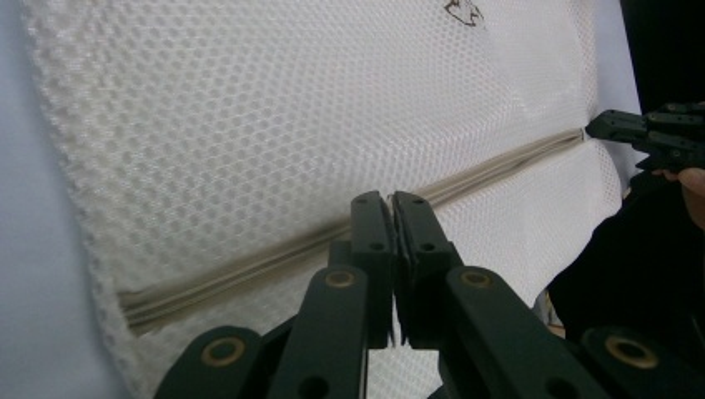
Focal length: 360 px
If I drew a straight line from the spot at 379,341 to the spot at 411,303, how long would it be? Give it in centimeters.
1.1 centimeters.
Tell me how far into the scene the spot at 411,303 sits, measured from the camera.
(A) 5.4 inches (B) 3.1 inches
(B)
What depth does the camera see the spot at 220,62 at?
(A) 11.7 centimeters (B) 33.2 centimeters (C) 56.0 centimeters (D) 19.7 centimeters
(A)
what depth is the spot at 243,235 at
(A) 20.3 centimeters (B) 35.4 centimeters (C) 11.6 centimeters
(C)
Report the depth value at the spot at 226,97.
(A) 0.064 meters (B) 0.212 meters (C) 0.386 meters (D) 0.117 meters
(D)
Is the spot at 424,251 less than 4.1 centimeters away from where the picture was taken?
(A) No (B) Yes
(A)
